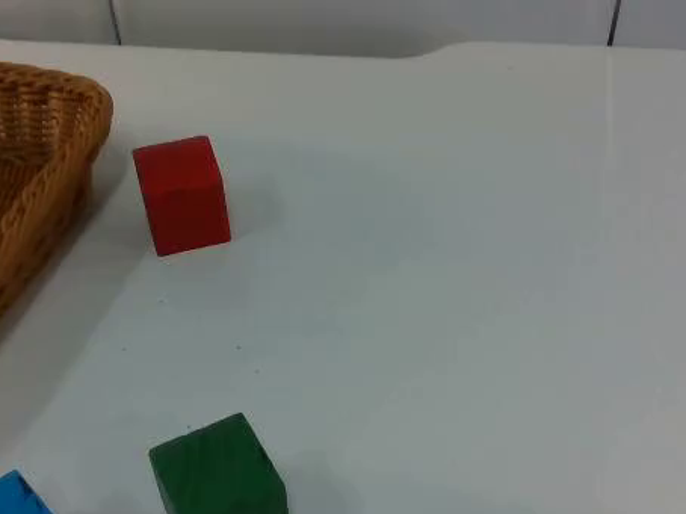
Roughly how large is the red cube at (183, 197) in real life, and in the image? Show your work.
Real size ~ 6.6 cm
Endpoints: (172, 142), (194, 249)
Apparent size = sqrt((194 - 172)**2 + (249 - 142)**2) = 109 px
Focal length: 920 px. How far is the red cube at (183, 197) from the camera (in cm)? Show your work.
Depth = focal length * real size / apparent size = 920 * 6.6 / 109 = 55.7 cm
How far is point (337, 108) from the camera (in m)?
0.68
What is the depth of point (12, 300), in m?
0.56
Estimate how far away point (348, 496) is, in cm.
46.3
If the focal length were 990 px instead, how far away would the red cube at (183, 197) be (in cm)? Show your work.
Depth = focal length * real size / apparent size = 990 * 6.6 / 109 = 59.9 cm
